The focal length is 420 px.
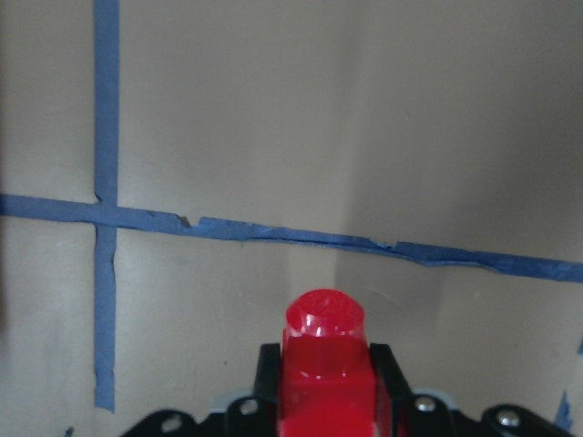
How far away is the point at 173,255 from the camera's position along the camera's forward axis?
0.194m

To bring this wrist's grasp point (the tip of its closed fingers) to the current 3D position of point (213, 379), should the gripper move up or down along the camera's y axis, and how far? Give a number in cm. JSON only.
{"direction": "down", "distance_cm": 2.2}

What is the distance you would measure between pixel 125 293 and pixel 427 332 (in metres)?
0.146

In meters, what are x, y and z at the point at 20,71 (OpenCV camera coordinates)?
(-0.113, -0.059, 0.171)

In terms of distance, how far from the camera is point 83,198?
186 millimetres

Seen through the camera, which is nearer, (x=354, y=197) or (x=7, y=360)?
(x=354, y=197)

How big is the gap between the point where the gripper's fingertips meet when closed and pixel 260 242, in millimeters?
64

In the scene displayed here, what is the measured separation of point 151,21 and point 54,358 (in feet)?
0.546

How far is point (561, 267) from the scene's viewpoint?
0.195 m

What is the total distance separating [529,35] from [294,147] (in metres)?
0.104

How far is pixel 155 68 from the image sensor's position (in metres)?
0.171

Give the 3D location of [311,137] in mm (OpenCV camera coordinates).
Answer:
(6, -33, 179)

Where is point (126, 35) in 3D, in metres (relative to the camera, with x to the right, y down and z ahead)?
(-0.068, -0.072, 0.167)

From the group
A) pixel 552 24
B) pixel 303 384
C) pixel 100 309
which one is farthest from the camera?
pixel 100 309

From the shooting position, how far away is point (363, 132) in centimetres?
17.8

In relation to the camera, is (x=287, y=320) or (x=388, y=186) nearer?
(x=287, y=320)

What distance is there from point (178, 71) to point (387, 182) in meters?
0.099

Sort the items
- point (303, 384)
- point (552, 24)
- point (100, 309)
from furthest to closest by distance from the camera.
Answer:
point (100, 309) > point (552, 24) > point (303, 384)

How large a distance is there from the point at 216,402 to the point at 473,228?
15.2 cm

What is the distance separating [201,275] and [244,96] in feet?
0.274

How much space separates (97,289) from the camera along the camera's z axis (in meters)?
0.198

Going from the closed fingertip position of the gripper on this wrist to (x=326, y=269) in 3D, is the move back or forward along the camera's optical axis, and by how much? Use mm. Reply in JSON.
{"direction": "forward", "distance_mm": 36}

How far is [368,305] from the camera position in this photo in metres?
0.201

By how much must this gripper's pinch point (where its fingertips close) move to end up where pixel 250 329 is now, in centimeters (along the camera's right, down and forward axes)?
(-3.4, -0.5, 4.4)

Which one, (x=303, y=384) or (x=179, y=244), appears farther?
(x=179, y=244)

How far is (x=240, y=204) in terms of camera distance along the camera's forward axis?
0.187m

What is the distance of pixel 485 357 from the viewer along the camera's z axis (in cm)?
20.8
